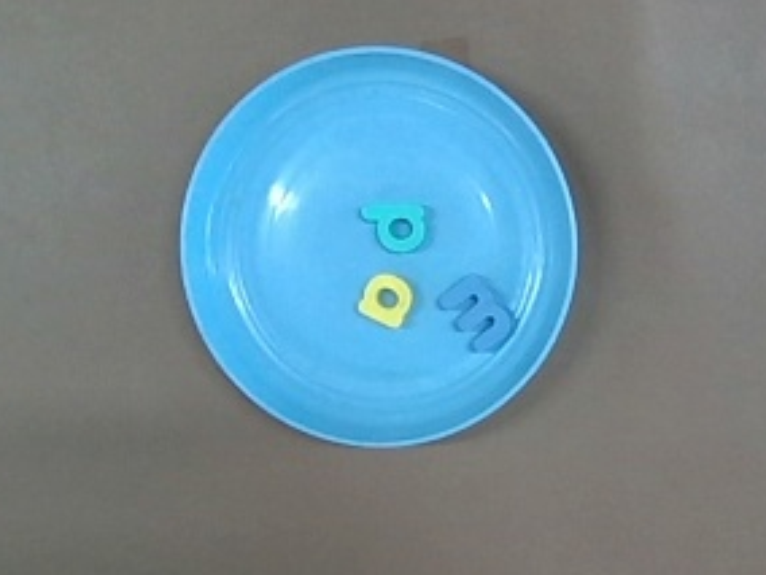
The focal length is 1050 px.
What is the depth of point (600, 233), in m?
0.54
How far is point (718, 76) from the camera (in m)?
0.53
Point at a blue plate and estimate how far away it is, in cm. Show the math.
Position in the image: (360, 128)
Opposite edges: (378, 47), (378, 446)
Span in the image = 446 - 47 = 399 px
Physical span ≈ 19.8 cm
Distance = focal length × physical span / span in the image = 1050 × 19.8 / 399 = 52.1 cm
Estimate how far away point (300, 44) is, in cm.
53.1
